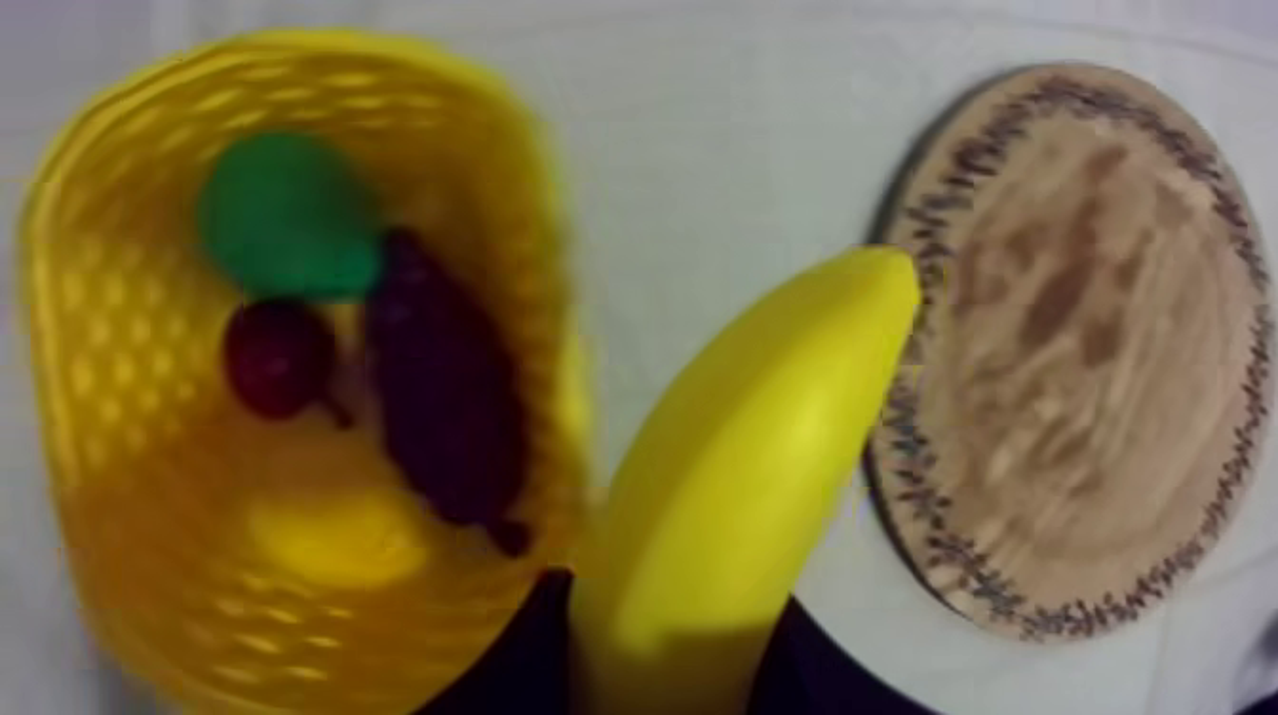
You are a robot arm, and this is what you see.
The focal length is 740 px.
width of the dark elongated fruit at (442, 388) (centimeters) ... 5
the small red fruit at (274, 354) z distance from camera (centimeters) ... 26
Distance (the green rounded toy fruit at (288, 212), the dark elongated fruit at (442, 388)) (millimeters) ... 87
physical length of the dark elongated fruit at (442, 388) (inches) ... 4
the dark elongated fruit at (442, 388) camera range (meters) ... 0.26
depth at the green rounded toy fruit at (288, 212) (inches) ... 9
